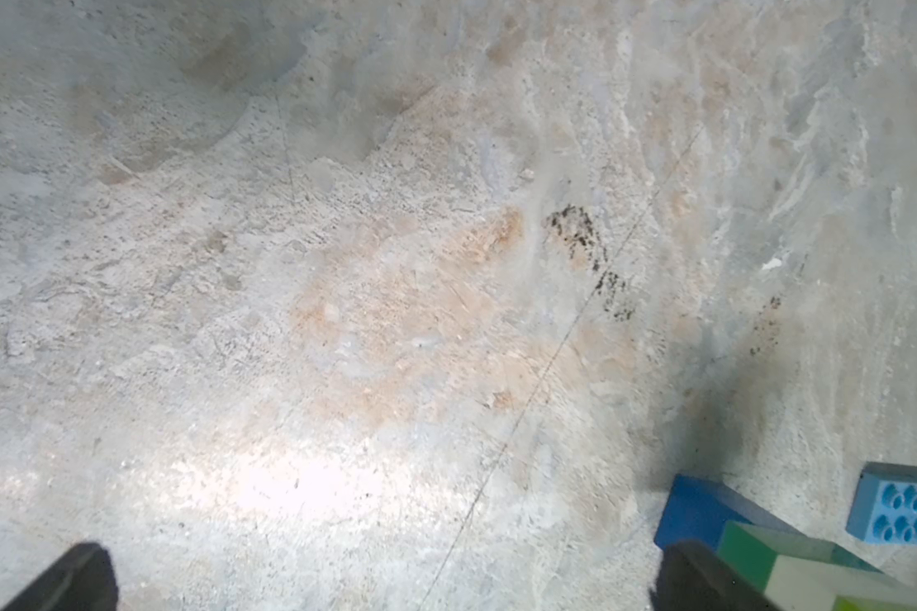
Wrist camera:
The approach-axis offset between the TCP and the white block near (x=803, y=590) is 5 cm.
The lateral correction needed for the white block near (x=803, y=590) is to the right.
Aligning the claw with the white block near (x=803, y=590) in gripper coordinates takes 14 cm right and 9 cm down.
